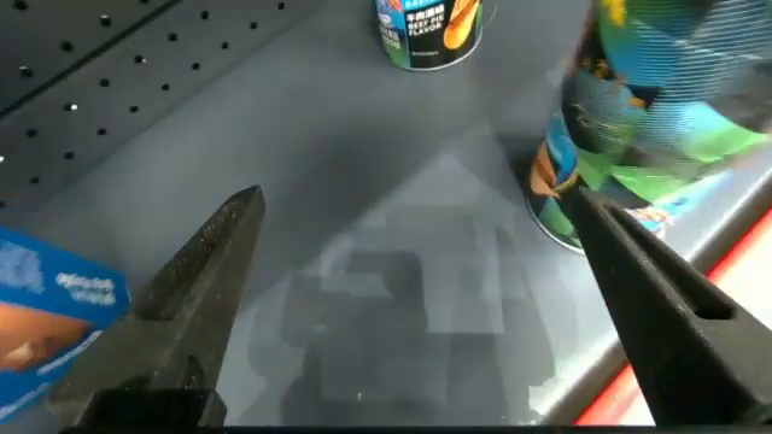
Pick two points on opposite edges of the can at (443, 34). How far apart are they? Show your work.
Real size ≈ 6.0 cm
Endpoints: (381, 34), (479, 34)
Size in pixels = 479 − 381 = 98 px
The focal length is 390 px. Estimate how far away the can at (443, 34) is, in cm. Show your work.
Distance from the camera = focal length × real size / size in pixels = 390 × 6.0 / 98 = 23.9 cm
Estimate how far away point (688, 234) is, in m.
0.18
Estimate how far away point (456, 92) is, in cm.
23.7
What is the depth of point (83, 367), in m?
0.07
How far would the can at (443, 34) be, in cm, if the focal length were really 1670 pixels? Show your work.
Distance from the camera = focal length × real size / size in pixels = 1670 × 6.0 / 98 = 102.2 cm
